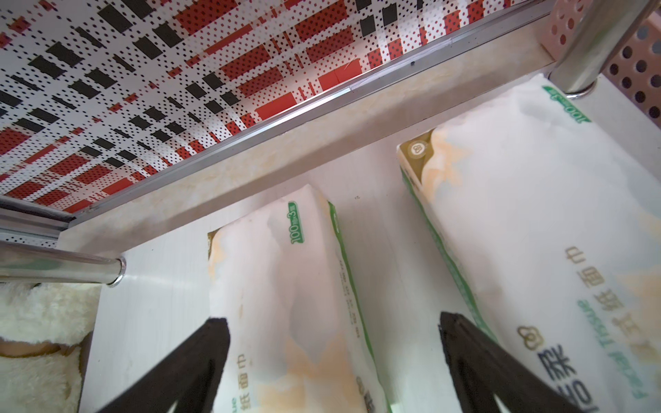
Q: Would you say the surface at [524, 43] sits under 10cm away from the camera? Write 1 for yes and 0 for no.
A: 0
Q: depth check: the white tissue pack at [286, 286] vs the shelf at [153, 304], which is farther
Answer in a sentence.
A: Between the white tissue pack at [286, 286] and the shelf at [153, 304], the object deeper in the scene is the shelf.
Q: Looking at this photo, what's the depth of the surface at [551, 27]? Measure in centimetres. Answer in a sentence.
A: The camera depth at the surface at [551, 27] is 23.5cm.
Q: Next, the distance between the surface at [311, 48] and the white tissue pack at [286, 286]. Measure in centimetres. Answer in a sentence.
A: As the crow flies, the surface at [311, 48] to the white tissue pack at [286, 286] is 32.2cm.
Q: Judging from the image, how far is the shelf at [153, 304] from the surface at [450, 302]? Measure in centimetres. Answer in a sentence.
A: Measured point to point, the shelf at [153, 304] and the surface at [450, 302] are 26.9cm apart.
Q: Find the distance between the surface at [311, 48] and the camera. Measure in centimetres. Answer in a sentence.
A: Along the camera's viewing axis, the surface at [311, 48] is 33.1cm out.
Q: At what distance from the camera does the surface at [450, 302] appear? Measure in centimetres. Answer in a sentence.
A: From the lens, the surface at [450, 302] is about 14.9cm away.
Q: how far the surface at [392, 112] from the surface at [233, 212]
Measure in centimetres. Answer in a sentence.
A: Between the surface at [392, 112] and the surface at [233, 212], the distance is 21.9cm.
